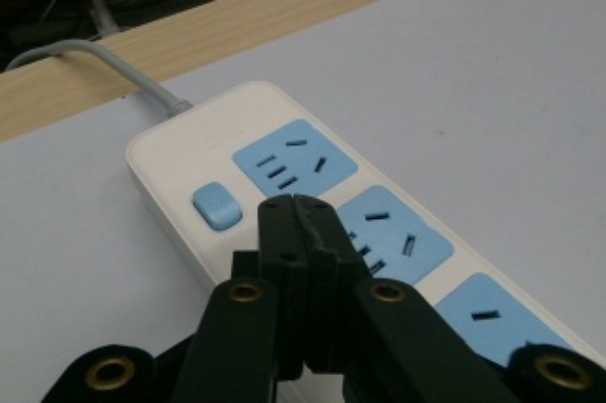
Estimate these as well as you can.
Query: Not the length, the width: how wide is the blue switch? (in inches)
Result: 0.5
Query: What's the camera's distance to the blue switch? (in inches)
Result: 5.4
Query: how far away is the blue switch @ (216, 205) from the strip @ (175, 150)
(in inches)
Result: 1.3
